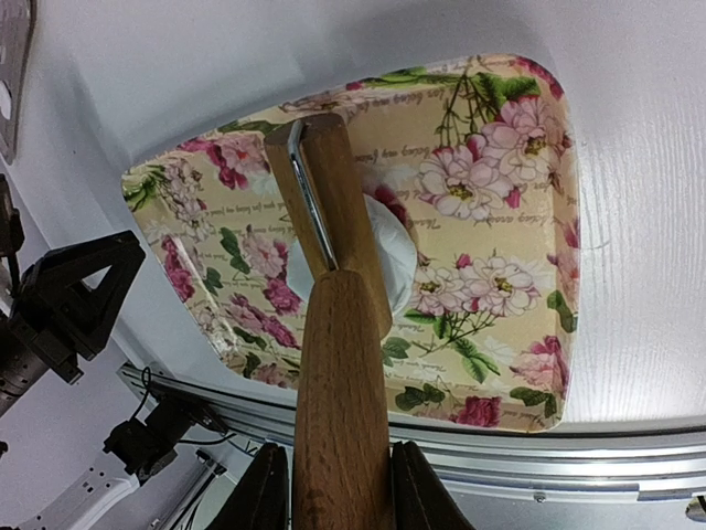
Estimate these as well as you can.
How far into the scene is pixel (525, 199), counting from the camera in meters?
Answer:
approximately 0.145 m
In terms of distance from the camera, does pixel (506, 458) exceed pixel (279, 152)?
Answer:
yes
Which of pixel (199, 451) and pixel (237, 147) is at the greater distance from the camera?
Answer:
pixel (199, 451)
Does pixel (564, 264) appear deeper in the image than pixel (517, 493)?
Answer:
no
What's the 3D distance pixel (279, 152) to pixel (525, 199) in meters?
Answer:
approximately 0.100 m
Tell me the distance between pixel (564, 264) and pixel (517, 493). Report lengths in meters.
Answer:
approximately 0.227 m
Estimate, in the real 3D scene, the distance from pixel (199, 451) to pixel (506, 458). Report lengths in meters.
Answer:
approximately 0.749 m
